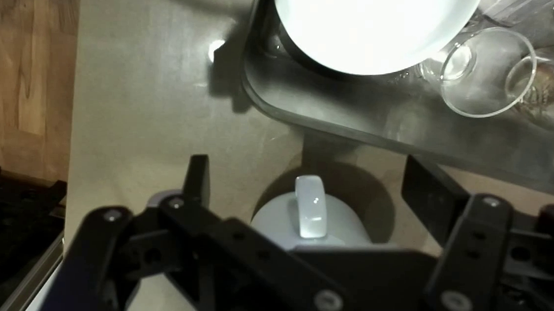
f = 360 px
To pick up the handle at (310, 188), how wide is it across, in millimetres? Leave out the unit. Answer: 13
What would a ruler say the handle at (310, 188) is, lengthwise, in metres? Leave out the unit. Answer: 0.031
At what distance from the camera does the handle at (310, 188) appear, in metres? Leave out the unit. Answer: 0.179
